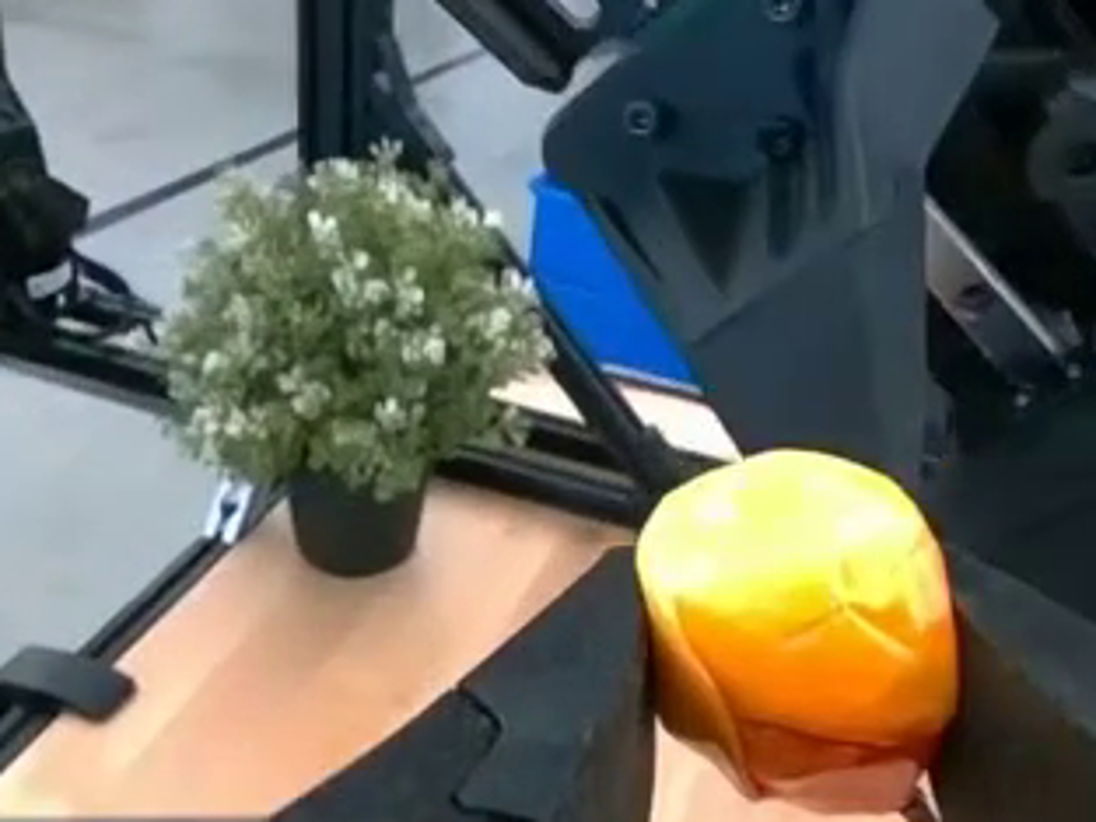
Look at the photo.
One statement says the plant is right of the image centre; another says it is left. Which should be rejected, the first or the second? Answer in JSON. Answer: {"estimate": "the first"}
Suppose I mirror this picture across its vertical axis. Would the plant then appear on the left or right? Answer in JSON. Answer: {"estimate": "right"}
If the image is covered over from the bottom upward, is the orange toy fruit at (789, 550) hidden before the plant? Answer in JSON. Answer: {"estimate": "yes"}
